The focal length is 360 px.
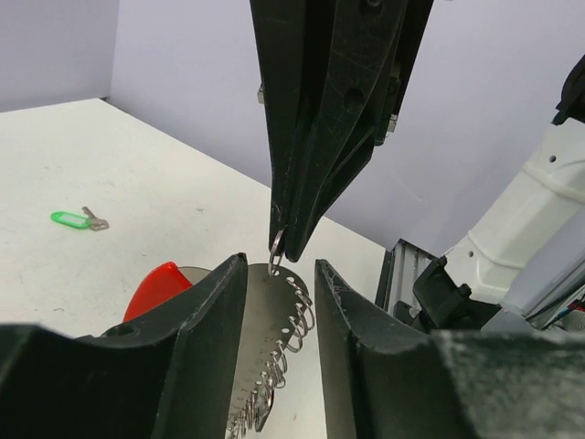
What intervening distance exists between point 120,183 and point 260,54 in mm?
503

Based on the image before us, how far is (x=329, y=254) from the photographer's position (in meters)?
0.618

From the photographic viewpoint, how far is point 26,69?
62.3 cm

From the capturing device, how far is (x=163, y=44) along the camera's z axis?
73.8cm

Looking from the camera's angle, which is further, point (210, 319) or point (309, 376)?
point (309, 376)

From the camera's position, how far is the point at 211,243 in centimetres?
53.5

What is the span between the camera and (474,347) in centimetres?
3.3

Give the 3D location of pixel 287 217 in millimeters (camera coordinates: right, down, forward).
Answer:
(-1, -3, 167)

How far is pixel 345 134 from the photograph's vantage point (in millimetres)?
147

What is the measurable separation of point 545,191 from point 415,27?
10.42 inches

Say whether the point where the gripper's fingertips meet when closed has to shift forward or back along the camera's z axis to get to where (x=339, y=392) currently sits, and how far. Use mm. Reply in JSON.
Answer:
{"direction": "back", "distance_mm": 77}

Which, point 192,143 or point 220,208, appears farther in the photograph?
point 192,143

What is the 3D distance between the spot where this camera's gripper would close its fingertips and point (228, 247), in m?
0.402

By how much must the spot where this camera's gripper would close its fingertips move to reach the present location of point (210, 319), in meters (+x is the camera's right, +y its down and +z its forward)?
(-0.016, 0.008, -0.057)

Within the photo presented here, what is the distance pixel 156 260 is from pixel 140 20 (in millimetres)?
552

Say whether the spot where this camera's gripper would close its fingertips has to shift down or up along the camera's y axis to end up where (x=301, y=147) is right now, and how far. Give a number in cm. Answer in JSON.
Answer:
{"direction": "up", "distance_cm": 5.1}

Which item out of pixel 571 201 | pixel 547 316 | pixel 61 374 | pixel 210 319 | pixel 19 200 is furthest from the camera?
pixel 547 316

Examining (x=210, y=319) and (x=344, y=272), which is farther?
(x=344, y=272)

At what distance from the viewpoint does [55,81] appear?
685 millimetres

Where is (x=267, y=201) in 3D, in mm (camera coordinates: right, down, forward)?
(-45, -42, 692)

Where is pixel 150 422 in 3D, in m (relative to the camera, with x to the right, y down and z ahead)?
(-0.025, 0.035, 0.062)

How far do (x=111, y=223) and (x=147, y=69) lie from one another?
442mm

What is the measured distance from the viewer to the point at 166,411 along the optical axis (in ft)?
0.214

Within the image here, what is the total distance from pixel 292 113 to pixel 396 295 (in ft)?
1.679

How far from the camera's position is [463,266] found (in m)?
0.398

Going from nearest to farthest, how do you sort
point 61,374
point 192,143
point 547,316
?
point 61,374
point 547,316
point 192,143

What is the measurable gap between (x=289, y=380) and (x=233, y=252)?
0.208 meters
